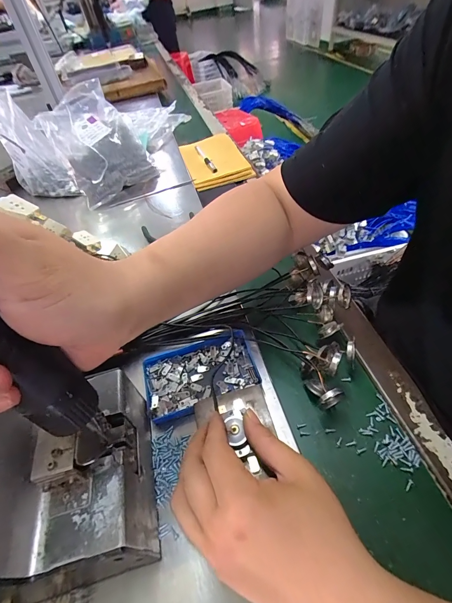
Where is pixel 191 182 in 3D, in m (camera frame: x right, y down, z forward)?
(-0.070, -0.240, 0.623)

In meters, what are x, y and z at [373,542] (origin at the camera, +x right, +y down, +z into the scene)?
(0.115, 0.187, 0.240)

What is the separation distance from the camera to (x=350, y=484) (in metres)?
0.265

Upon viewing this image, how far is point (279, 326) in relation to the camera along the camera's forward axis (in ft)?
1.222

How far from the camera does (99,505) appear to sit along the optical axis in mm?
191

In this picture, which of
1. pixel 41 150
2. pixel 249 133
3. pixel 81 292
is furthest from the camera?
pixel 249 133

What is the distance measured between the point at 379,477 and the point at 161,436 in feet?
0.645

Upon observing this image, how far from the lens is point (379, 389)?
318 millimetres

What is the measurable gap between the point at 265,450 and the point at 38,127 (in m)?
0.751

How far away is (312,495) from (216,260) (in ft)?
0.577

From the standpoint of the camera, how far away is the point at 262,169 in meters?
1.352

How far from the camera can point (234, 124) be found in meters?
1.817

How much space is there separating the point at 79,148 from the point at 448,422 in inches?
31.06

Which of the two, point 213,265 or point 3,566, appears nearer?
point 3,566

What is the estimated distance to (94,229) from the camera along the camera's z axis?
2.056ft

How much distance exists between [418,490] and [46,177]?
802mm

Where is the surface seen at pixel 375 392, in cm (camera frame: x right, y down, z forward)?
(15.3, 9.4, 31.6)

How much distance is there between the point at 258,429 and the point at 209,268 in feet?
0.428

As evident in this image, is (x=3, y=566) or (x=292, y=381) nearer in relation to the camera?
(x=3, y=566)

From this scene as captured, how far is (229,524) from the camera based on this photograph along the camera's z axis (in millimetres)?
177

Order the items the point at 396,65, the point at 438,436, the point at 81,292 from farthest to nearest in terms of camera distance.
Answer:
the point at 438,436
the point at 396,65
the point at 81,292

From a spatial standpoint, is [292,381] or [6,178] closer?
[292,381]

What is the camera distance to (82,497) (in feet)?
0.633
